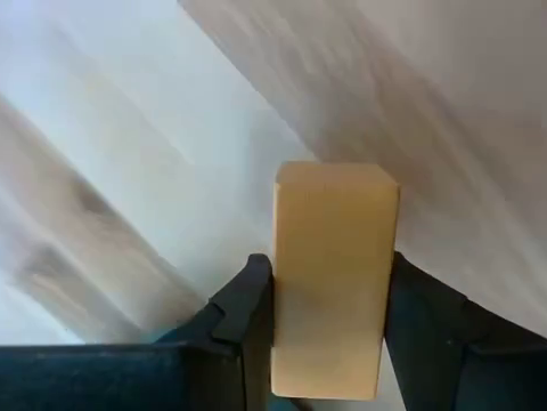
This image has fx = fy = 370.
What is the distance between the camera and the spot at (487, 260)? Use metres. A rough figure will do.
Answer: The spot at (487, 260) sits about 0.14 m away.
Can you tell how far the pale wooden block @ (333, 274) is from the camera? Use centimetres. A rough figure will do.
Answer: I'd say 9 cm.
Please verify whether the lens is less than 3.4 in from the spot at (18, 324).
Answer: No
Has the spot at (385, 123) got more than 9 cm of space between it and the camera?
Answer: Yes
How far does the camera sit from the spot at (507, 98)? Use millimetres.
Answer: Approximately 125 mm.
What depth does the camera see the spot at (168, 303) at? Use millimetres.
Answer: About 185 mm from the camera.
